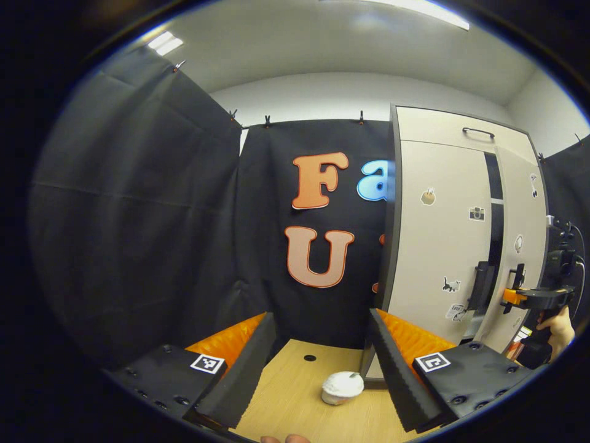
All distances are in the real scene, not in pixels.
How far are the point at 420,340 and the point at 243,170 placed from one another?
1.193m

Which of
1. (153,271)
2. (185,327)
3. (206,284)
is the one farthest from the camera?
(206,284)

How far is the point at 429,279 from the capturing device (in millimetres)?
383

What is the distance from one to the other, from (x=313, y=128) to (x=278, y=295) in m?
1.126

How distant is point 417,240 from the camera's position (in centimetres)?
40.7

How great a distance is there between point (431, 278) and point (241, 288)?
3.176 feet

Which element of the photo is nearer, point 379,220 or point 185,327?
point 185,327

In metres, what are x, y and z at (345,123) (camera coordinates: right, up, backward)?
(0.273, 0.649, -0.984)

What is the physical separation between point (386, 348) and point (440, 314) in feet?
1.511

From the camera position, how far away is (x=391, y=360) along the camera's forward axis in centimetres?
7.2

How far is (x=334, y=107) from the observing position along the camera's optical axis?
1106 mm

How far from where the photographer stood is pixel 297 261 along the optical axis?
1.025 metres

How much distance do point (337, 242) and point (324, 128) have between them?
743mm

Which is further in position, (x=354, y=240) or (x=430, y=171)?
(x=354, y=240)

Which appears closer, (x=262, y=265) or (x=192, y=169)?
(x=192, y=169)

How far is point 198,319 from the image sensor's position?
0.734 meters

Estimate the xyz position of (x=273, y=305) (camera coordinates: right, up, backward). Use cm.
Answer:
(-13.8, -56.3, -107.0)

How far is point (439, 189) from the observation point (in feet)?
1.282

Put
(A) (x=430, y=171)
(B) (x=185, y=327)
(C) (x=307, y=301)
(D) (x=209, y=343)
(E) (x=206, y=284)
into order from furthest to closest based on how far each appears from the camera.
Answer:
(C) (x=307, y=301), (E) (x=206, y=284), (B) (x=185, y=327), (A) (x=430, y=171), (D) (x=209, y=343)

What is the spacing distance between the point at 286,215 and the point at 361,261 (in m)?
0.481

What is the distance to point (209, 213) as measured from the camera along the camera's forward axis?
898 mm

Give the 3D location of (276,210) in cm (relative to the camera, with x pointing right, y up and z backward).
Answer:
(-10.1, 7.1, -108.3)

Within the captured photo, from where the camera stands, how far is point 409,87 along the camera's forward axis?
3.271 ft
